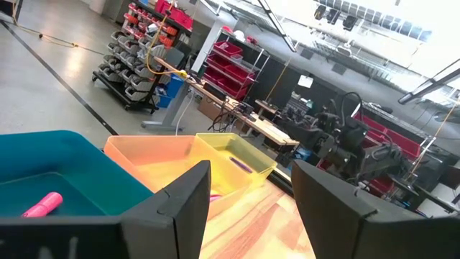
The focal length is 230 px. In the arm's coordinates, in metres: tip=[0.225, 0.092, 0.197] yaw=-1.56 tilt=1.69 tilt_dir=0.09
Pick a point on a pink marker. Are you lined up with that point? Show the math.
Pink marker: at (43, 205)
Going straight down, the gripper lands: below the image
Offset right in the image ~ -0.142 m
Offset up in the image ~ 0.131 m
Image right, in the arm's axes = (cos(yaw), sin(yaw)) = (cos(-1.56), sin(-1.56)) = (0.011, -1.000)
Image up, in the arm's axes = (-sin(yaw), cos(yaw)) = (1.000, 0.011)
Move = offset right * image right + offset up * image up = -0.142 * (0.011, -1.000) + 0.131 * (1.000, 0.011) = (0.129, 0.143) m
Target = tip + move = (0.225, 0.092) + (0.129, 0.143) = (0.354, 0.235) m
Distance to move = sqrt(0.129**2 + 0.143**2) = 0.193 m
Lined up (within 0.02 m)? 0.193 >= 0.02, so no
